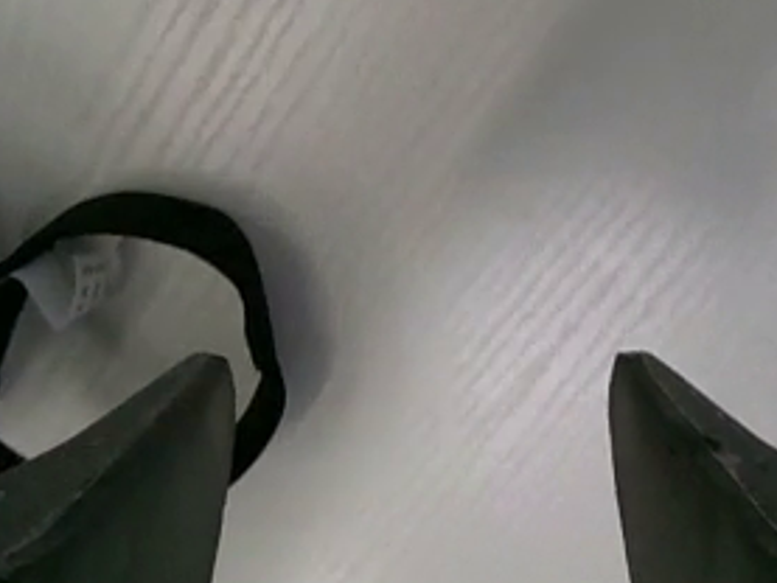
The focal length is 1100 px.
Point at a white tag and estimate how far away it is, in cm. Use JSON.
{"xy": [74, 276], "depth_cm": 22.2}
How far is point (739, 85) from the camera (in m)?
0.19
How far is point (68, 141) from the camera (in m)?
0.21
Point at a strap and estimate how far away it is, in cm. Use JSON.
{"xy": [180, 222], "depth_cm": 21.2}
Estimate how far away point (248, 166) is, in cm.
21.1
